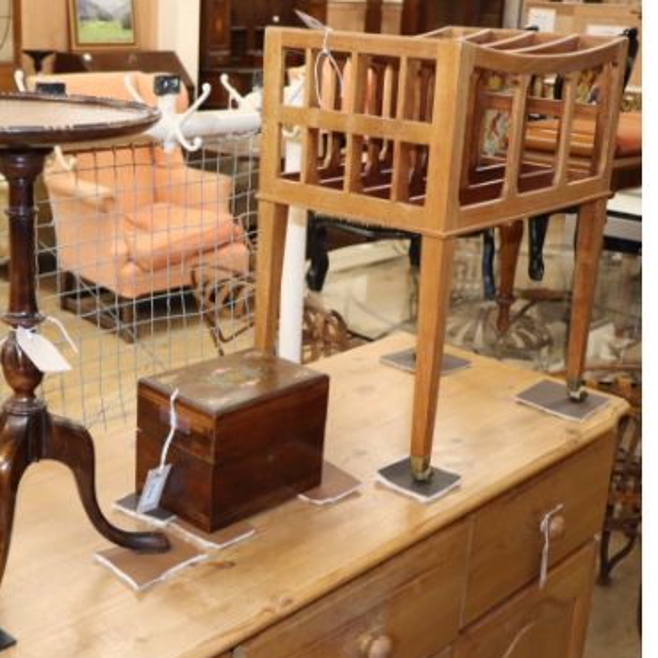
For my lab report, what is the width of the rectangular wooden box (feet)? ~0.7 feet
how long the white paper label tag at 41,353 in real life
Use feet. ~0.2 feet
